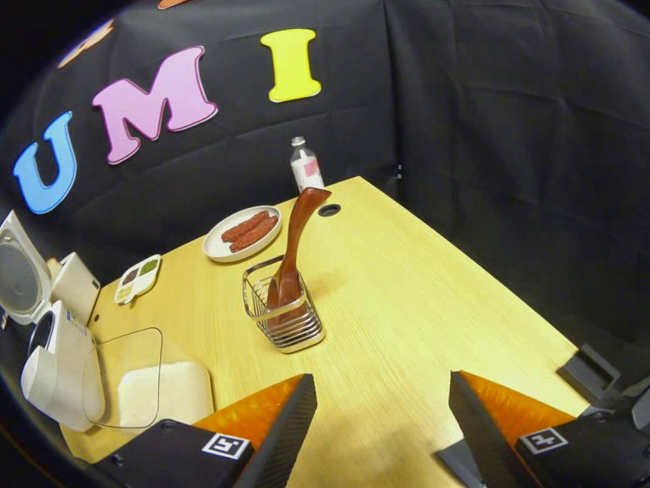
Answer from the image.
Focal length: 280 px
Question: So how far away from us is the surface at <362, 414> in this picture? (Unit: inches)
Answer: 9.6

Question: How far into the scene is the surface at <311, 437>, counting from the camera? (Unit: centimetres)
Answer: 23.3

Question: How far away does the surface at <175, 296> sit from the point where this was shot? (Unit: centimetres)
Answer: 52.5

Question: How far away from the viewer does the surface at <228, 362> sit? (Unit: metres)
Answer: 0.353

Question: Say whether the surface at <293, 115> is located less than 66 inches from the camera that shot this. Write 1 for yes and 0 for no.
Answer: 1

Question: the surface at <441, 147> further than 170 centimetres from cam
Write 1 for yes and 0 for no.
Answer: 0

